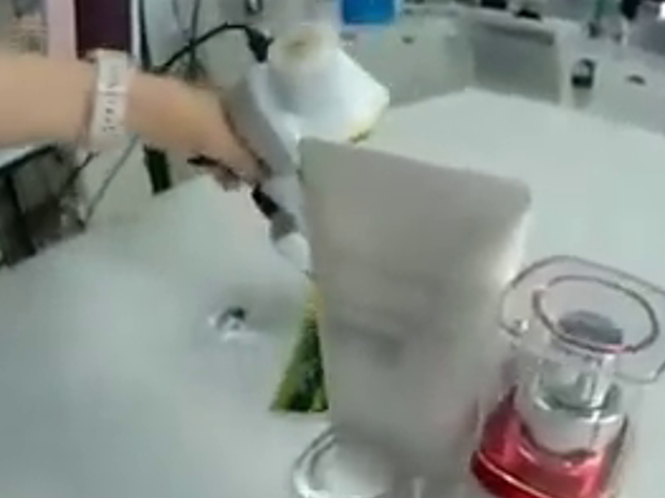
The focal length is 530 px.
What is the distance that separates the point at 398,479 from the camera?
0.121 metres

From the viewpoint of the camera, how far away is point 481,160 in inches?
27.51

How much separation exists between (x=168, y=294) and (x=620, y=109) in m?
2.195

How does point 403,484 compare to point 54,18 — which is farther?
point 54,18

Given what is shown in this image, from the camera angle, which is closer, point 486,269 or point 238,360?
point 486,269

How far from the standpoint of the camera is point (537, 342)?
4.10 inches

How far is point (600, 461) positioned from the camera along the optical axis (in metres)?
0.100

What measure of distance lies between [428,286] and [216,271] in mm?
371

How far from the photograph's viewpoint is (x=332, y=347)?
0.480 ft

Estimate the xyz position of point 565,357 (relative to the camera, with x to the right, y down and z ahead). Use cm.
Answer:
(4.6, 2.0, 9.8)

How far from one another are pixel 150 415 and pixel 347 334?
0.740 feet

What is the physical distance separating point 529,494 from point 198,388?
266mm

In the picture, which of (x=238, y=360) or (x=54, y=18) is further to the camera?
(x=54, y=18)

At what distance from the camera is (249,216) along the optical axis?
1.882 ft

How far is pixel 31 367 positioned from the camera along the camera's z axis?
1.221 ft

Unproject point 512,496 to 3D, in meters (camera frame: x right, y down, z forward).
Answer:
(0.041, 0.056, 0.109)

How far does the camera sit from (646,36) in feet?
11.123

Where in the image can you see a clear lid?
(572,393)
